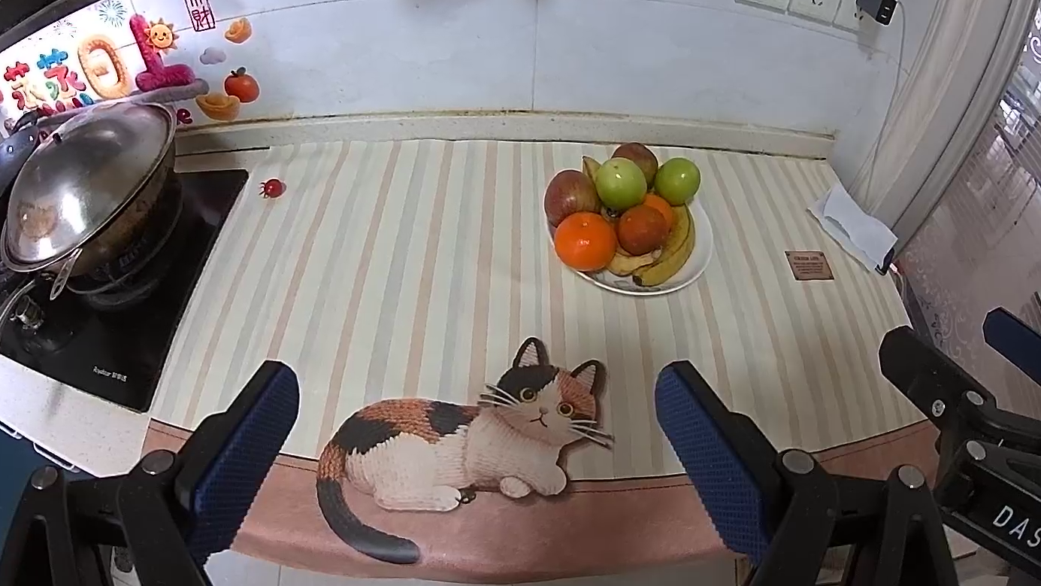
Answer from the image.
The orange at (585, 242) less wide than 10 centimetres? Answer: Yes
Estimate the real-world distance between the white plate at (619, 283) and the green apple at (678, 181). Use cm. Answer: 13.8
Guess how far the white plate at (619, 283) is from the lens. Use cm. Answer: 48.6
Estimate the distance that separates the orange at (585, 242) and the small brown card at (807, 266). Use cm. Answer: 34.2
